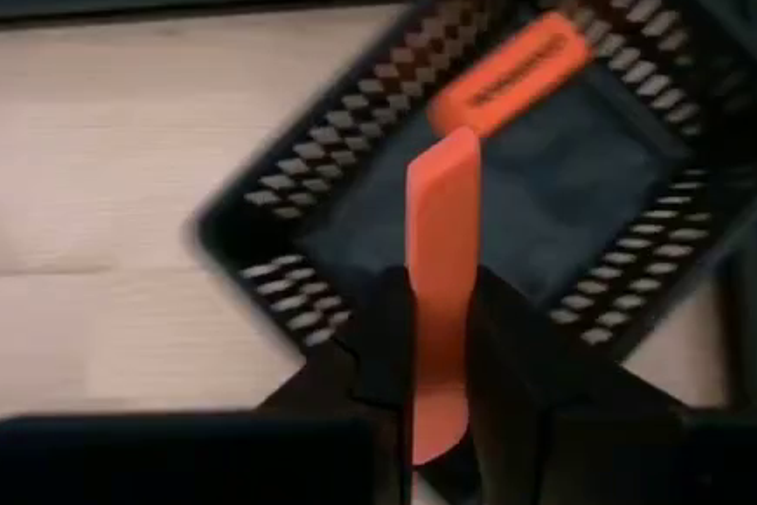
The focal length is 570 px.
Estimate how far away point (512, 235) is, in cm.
20.1
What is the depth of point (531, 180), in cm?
20.5
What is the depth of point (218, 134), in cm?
22.3
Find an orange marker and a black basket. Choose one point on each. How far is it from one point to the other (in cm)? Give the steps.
Orange marker: pixel (522, 70), depth ≈ 19.5 cm
Black basket: pixel (651, 157), depth ≈ 20.3 cm
Difference across the image ≈ 5.7 cm
Depth difference = 20.3 - 19.5 = 0.8 cm
Total distance = sqrt(difference across the image^2 + depth difference^2) = sqrt(5.7^2 + 0.8^2) = 5.8 cm
